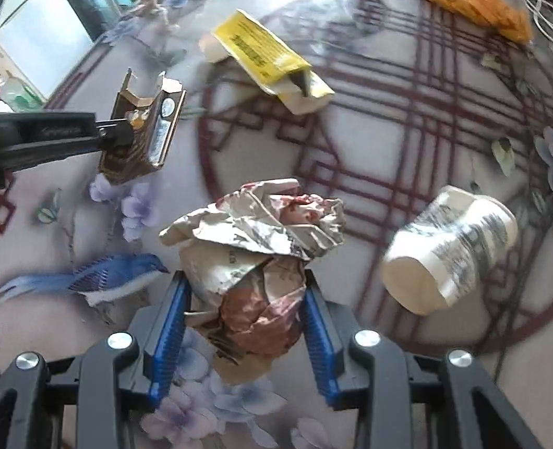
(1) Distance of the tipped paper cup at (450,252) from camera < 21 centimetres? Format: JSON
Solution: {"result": true}
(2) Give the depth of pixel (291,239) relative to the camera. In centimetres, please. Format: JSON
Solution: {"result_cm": 11.5}
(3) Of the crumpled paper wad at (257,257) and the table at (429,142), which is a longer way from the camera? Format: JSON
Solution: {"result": "table"}
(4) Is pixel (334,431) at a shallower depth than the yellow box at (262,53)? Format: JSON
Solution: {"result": true}
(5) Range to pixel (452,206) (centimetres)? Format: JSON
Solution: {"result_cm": 19.6}
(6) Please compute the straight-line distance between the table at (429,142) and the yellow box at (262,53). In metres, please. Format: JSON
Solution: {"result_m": 0.156}
